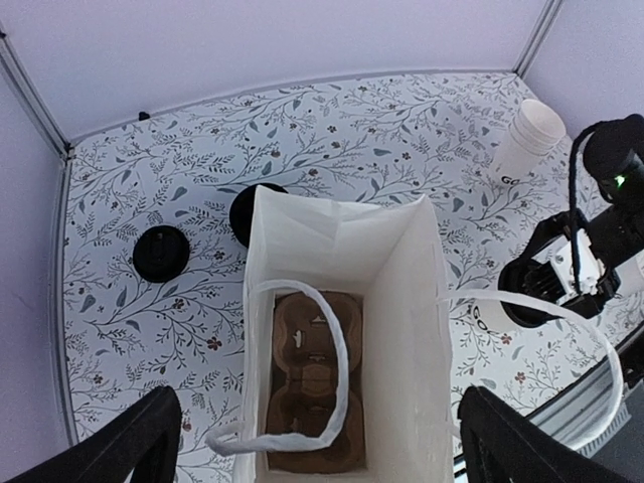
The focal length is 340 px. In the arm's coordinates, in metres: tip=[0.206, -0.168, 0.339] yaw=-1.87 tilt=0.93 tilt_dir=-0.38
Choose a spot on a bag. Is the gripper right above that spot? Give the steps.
Bag: pixel (378, 254)
Spot straight below the gripper: (296, 403)
Gap right in the image ≈ 0.065 m
Gap up in the image ≈ 0.123 m
Image right, in the arm's axes = (cos(yaw), sin(yaw)) = (cos(-1.87), sin(-1.87)) = (-0.295, -0.956)
Image up, in the arm's axes = (-sin(yaw), cos(yaw)) = (0.956, -0.295)
Move = gap right × image right + gap up × image up = 0.065 × (-0.295, -0.956) + 0.123 × (0.956, -0.295) = (0.098, -0.098) m
Target = tip + move = (0.206, -0.168) + (0.098, -0.098) = (0.304, -0.266) m
Distance to move = √(0.098² + (-0.098)²) = 0.139 m
Lined up (within 0.02 m)? 0.139 ≥ 0.02, so no
